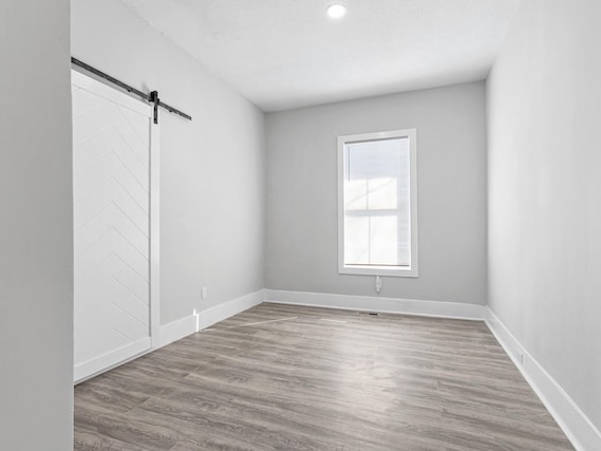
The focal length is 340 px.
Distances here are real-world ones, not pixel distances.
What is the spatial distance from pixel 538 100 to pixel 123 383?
335 cm

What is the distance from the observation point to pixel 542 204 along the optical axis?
2197 millimetres

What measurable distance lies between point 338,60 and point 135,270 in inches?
111

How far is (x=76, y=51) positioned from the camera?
2.33m

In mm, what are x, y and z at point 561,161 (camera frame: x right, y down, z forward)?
(1441, -356, 1916)

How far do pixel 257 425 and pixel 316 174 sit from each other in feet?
11.5

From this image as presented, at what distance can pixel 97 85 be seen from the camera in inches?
96.0

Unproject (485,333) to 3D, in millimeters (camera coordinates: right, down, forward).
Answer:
(1863, 1087, 3485)

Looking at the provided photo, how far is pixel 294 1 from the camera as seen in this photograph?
8.66ft

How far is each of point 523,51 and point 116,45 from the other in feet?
10.2

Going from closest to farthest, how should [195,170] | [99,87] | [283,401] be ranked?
[283,401] → [99,87] → [195,170]

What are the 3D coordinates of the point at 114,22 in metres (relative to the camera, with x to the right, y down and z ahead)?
(-1.43, -1.55, 2.62)

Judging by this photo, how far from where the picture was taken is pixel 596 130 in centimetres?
156

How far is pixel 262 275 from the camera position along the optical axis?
4990 mm

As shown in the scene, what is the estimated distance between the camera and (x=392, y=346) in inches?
121

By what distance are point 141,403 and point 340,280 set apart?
302cm

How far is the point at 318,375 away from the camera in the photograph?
2.47 m

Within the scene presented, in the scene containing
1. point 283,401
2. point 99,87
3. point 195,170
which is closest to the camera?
point 283,401

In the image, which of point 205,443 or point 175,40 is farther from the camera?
point 175,40

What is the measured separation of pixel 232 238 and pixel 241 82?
187cm

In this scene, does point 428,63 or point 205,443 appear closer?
point 205,443

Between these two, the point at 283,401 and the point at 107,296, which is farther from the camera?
the point at 107,296

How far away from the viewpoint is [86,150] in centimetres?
237
